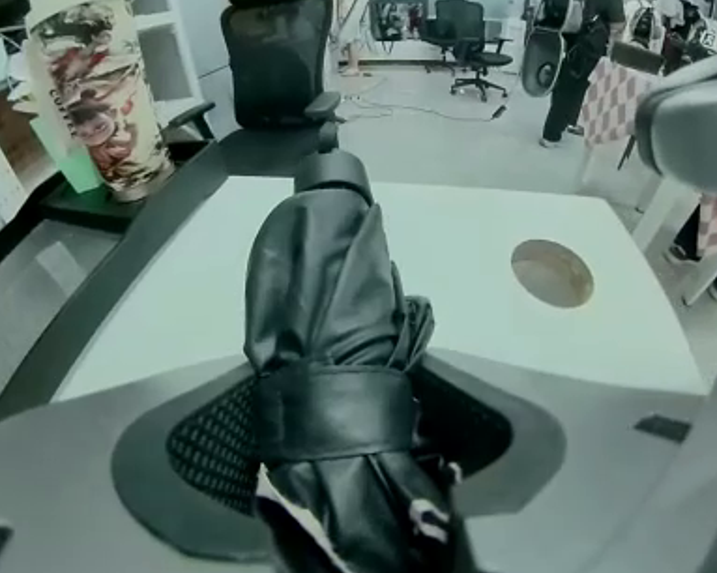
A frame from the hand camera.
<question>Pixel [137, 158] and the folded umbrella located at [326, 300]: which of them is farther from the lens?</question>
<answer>pixel [137, 158]</answer>
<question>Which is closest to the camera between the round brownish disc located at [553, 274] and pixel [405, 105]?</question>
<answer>Pretty sure it's the round brownish disc located at [553, 274].</answer>
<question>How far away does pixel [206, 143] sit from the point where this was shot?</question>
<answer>Depth: 0.223 m.</answer>
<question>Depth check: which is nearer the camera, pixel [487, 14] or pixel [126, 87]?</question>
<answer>Closer: pixel [126, 87]</answer>
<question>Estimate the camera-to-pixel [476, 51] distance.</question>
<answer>Roughly 2.250 m.</answer>
